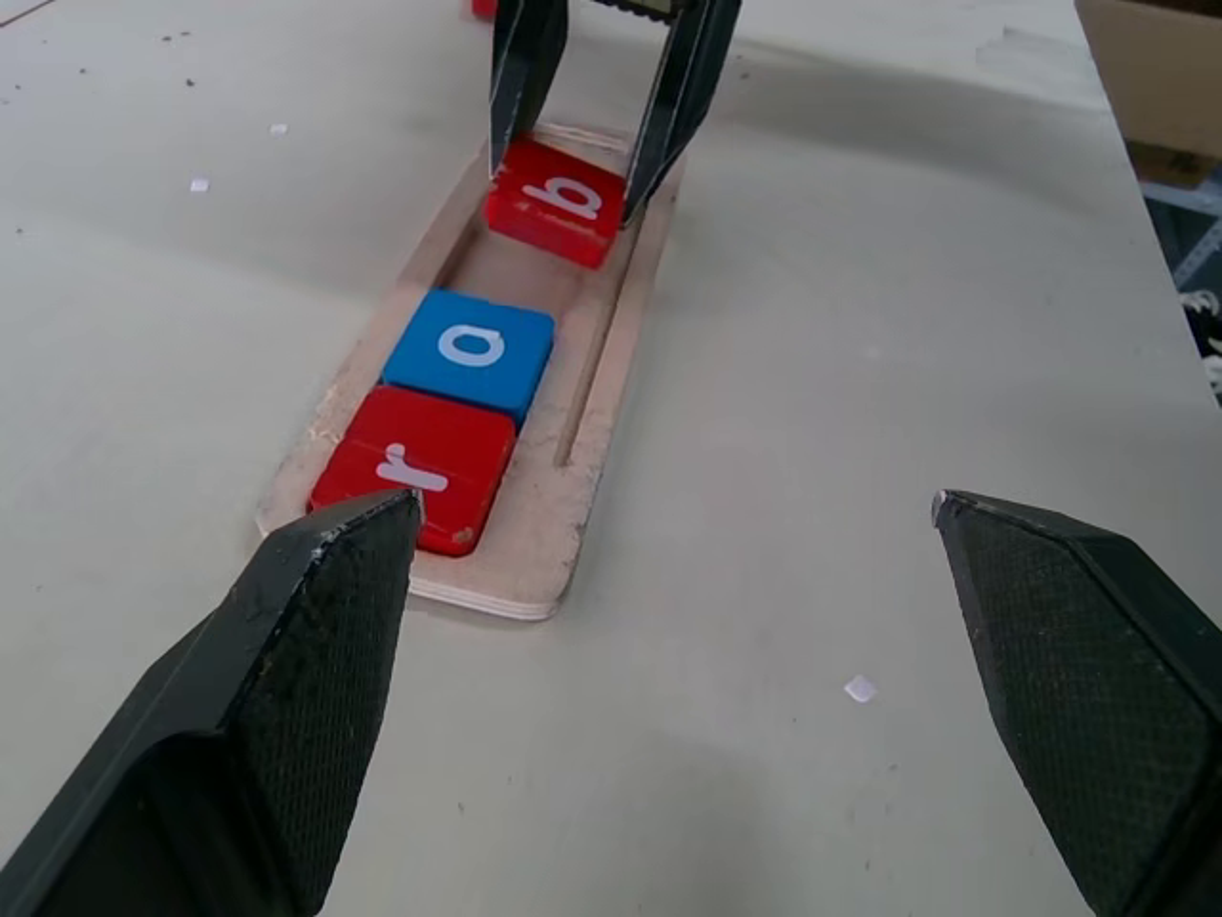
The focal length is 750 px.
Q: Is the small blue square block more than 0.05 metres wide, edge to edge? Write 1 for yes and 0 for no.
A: 0
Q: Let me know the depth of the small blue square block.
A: 0.163 metres
